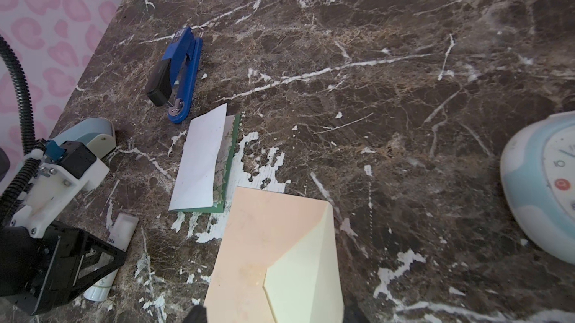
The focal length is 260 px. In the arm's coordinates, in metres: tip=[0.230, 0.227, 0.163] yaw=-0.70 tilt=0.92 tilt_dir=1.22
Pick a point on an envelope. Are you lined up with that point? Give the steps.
Envelope: pixel (273, 304)
Going straight down, the gripper lands at: (342, 274)
Gap right in the image ≈ -0.066 m
Gap up in the image ≈ -0.024 m
Image right, in the arm's axes = (cos(yaw), sin(yaw)) = (cos(-0.70), sin(-0.70)) = (0.765, -0.644)
Image up, in the arm's axes = (-sin(yaw), cos(yaw)) = (0.644, 0.765)
Move = gap right · image right + gap up · image up = -0.066 · (0.765, -0.644) + (-0.024) · (0.644, 0.765) = (-0.066, 0.024) m
Target = tip + move = (0.230, 0.227) + (-0.066, 0.024) = (0.164, 0.251) m
Distance to move = √((-0.066)² + 0.024²) = 0.070 m
Lined up (within 0.02 m)? 0.070 ≥ 0.02, so no
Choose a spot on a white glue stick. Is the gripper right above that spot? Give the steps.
White glue stick: pixel (120, 233)
Going straight down, the gripper lands at: (342, 274)
Gap right in the image ≈ -0.269 m
Gap up in the image ≈ 0.043 m
Image right, in the arm's axes = (cos(yaw), sin(yaw)) = (cos(-0.70), sin(-0.70)) = (0.765, -0.644)
Image up, in the arm's axes = (-sin(yaw), cos(yaw)) = (0.644, 0.765)
Move = gap right · image right + gap up · image up = -0.269 · (0.765, -0.644) + 0.043 · (0.644, 0.765) = (-0.178, 0.206) m
Target = tip + move = (0.230, 0.227) + (-0.178, 0.206) = (0.052, 0.433) m
Distance to move = √((-0.178)² + 0.206²) = 0.272 m
Lined up (within 0.02 m)? 0.272 ≥ 0.02, so no
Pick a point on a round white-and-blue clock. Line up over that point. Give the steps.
Round white-and-blue clock: pixel (572, 160)
Going straight down, the gripper lands at: (342, 274)
Gap right in the image ≈ 0.163 m
Gap up in the image ≈ 0.068 m
Image right, in the arm's axes = (cos(yaw), sin(yaw)) = (cos(-0.70), sin(-0.70)) = (0.765, -0.644)
Image up, in the arm's axes = (-sin(yaw), cos(yaw)) = (0.644, 0.765)
Move = gap right · image right + gap up · image up = 0.163 · (0.765, -0.644) + 0.068 · (0.644, 0.765) = (0.168, -0.053) m
Target = tip + move = (0.230, 0.227) + (0.168, -0.053) = (0.398, 0.174) m
Distance to move = √(0.168² + (-0.053)²) = 0.176 m
Lined up before moving (within 0.02 m)? 0.176 ≥ 0.02, so no
